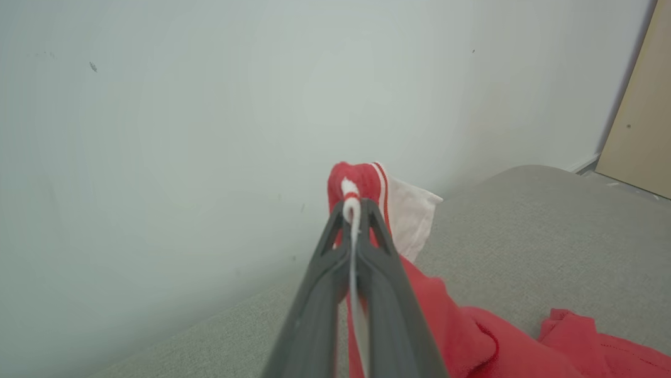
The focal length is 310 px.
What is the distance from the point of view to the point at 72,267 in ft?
1.229

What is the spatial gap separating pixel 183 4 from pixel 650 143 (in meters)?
1.409

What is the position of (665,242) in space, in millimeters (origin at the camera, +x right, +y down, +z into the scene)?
(485, 78, 403)

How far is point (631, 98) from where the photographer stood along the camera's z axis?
3.229 ft

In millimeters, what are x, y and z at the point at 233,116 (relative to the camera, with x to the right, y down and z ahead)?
(-134, -95, 413)

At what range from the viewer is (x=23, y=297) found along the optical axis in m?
0.357

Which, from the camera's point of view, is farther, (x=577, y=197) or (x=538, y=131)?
(x=538, y=131)

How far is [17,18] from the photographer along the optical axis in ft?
0.917

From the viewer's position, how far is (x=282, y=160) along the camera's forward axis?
1.549 feet

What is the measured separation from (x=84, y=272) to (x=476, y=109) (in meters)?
0.739

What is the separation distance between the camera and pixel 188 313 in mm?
480

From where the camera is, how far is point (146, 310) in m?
0.444

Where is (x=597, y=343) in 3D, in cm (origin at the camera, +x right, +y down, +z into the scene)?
(24.2, 14.3, 25.6)

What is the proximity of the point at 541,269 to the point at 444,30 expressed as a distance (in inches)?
16.72

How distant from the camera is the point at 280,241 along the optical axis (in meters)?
0.525

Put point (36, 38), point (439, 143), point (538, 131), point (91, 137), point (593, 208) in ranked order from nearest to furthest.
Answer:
point (36, 38) < point (91, 137) < point (593, 208) < point (439, 143) < point (538, 131)

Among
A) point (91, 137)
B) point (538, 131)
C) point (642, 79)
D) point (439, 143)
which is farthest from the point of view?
point (642, 79)

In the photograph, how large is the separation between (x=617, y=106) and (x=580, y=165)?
10.57 inches

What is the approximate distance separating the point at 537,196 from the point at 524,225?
12.0 cm

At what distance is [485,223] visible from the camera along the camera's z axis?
463mm

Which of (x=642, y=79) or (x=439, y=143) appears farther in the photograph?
(x=642, y=79)

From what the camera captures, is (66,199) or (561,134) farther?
(561,134)

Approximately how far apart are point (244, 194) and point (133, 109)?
0.567 feet
